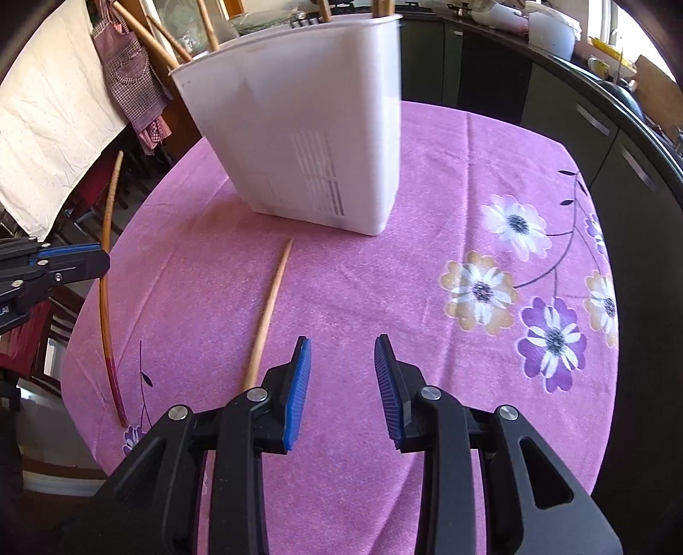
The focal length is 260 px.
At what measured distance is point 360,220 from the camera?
19.0 cm

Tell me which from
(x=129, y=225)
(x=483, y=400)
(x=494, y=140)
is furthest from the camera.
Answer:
(x=129, y=225)

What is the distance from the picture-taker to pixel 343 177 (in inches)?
6.13

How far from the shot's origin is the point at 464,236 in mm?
194

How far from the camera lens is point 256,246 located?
22.0 cm

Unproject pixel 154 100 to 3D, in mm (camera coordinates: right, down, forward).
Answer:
(-851, -837, 761)

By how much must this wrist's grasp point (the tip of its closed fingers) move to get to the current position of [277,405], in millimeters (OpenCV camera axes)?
(-22, 4, -51)

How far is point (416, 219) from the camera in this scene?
0.21 meters

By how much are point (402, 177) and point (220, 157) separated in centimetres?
16.5

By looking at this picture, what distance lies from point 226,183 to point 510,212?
1.004 ft

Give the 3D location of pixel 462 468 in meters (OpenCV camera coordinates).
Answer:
(0.030, 0.046, 0.047)

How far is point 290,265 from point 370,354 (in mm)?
93

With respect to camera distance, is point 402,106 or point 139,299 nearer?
point 139,299

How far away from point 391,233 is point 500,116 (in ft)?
3.41

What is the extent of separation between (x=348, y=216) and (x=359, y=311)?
0.232 ft

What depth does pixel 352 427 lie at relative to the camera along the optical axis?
0.14 meters

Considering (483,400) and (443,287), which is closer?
(483,400)

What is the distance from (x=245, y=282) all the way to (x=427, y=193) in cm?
17.7

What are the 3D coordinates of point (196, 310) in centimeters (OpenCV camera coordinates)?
(-12.2, 2.5, 19.9)

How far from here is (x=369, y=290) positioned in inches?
7.29

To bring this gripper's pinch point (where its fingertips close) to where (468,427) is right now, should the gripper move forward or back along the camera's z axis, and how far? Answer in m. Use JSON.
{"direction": "back", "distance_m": 0.062}

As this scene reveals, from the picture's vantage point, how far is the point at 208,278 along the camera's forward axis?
8.39 inches

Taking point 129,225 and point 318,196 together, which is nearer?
point 318,196

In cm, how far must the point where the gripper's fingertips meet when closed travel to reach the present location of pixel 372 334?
4.6

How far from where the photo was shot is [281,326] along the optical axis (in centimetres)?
18.2

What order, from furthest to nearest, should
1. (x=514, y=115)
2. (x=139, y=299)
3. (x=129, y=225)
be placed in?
(x=514, y=115), (x=129, y=225), (x=139, y=299)

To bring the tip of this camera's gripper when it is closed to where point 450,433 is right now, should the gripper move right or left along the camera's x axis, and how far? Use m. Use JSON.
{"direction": "right", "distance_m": 0.030}
